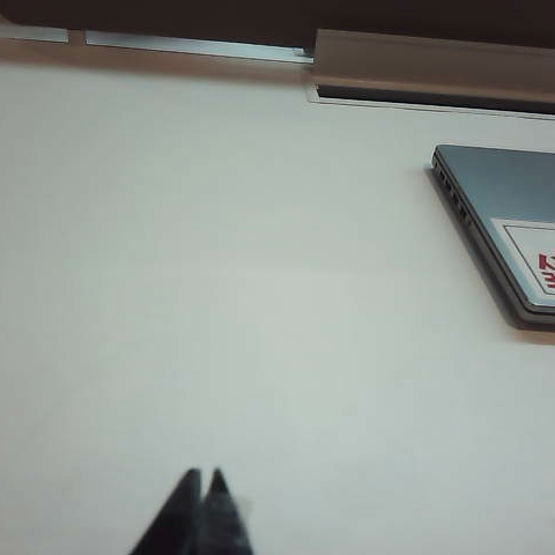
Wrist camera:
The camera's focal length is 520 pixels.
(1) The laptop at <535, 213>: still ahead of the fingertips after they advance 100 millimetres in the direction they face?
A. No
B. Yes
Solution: B.
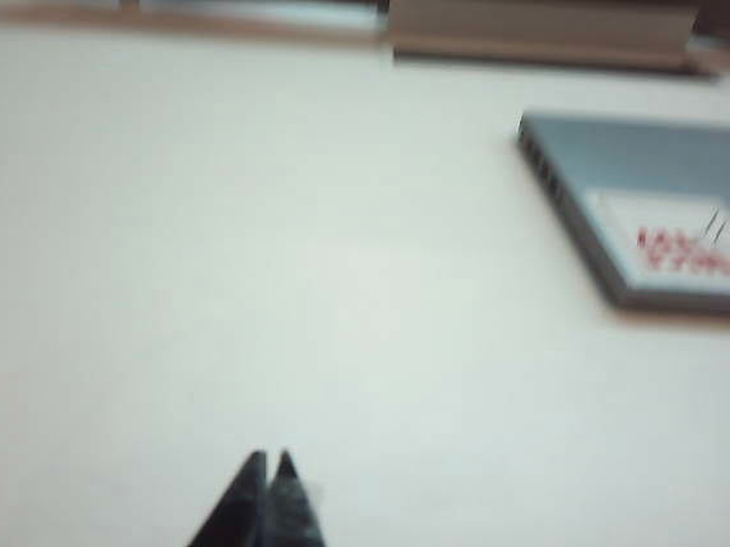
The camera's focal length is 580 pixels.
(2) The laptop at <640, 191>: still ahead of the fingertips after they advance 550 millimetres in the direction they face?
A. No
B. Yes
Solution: A.
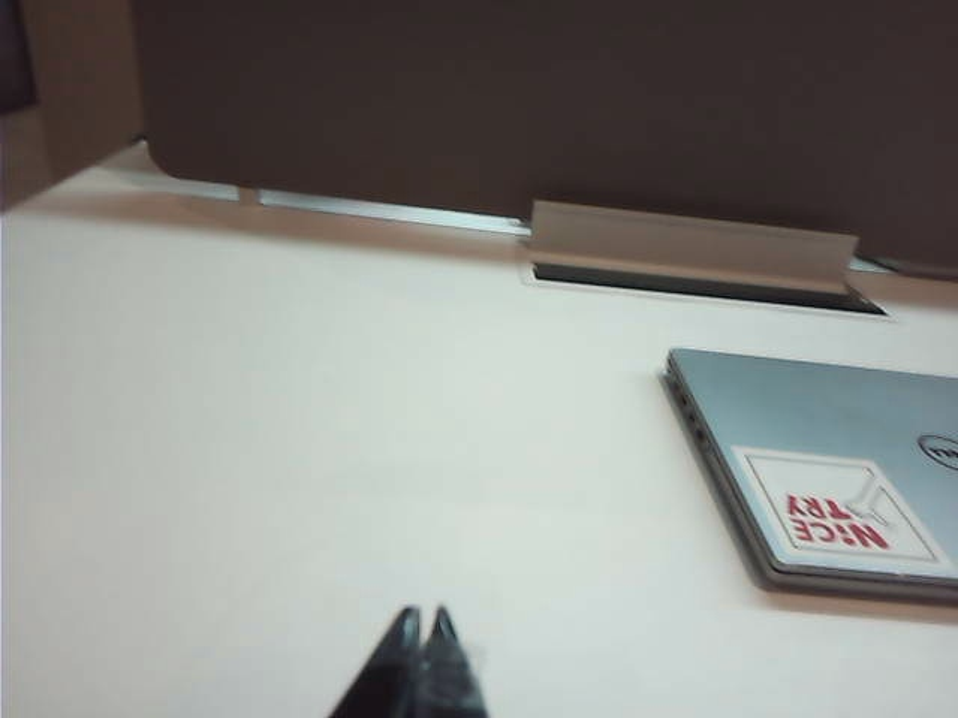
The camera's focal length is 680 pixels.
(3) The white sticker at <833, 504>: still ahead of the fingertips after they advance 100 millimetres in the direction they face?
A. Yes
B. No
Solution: A.
